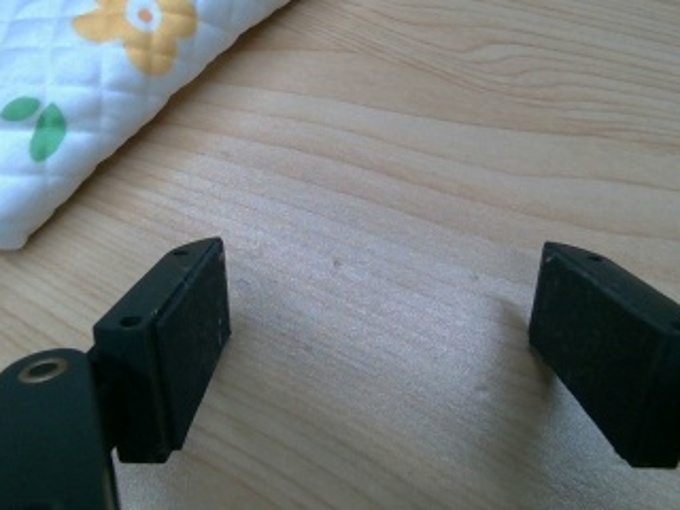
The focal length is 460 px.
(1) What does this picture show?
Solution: Two dark gripper jaws are held open over a light wood-grain surface, with a white quilted cloth with a printed flower in the top left corner.
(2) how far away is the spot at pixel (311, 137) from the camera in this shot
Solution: approx. 131 mm
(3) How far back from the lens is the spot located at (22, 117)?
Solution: approx. 104 mm
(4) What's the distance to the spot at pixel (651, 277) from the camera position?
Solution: approx. 111 mm
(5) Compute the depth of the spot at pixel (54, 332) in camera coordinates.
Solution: approx. 105 mm
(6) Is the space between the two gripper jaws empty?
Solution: Yes, there is nothing between the jaws except the bare surface below.
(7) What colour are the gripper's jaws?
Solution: Black
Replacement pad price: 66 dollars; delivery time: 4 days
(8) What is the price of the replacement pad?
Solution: The replacement pad costs 66 dollars.
